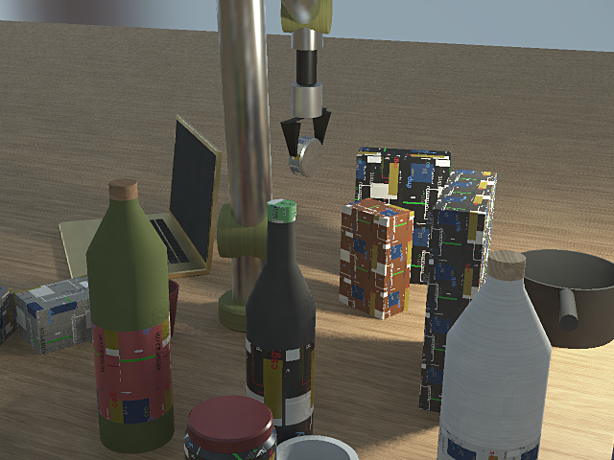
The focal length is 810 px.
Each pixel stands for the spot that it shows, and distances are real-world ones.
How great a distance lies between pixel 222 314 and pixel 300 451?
1.308ft

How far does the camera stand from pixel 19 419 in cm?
99.4

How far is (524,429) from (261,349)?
0.293m

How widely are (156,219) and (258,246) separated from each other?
1.851 feet

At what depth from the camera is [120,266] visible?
2.807 feet

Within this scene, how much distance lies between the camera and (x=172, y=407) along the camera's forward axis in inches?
37.63

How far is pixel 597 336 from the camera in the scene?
1202 mm

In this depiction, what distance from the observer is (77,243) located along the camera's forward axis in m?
1.558

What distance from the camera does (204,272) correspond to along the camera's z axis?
4.746 feet

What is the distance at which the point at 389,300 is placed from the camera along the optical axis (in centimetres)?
128.3

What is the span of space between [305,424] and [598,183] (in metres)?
1.435

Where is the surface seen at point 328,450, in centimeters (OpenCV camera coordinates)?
(2.3, 23.9, 88.1)

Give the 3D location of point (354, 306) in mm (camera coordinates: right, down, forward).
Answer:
(77, 124, 1325)

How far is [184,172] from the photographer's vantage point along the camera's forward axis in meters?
1.616

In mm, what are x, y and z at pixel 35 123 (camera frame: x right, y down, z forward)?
(-908, -357, 2698)

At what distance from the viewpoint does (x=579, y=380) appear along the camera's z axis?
111.2 cm

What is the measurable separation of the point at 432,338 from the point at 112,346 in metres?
0.383
